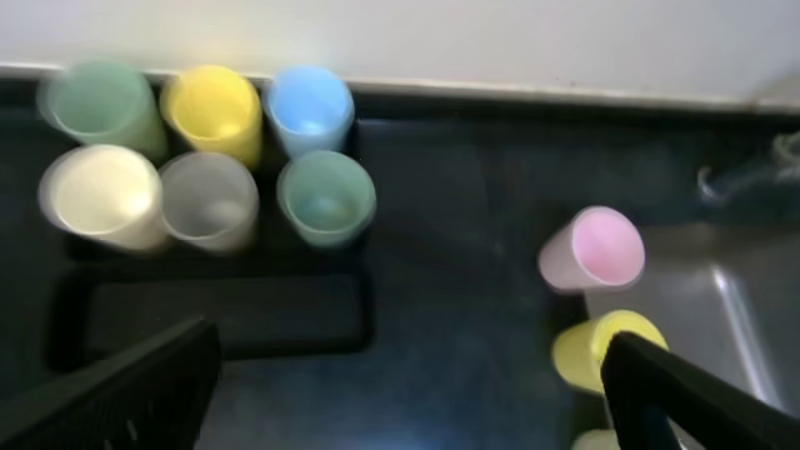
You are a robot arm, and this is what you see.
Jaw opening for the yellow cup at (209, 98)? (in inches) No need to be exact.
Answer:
3 inches
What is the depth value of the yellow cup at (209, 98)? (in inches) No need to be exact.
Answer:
14 inches
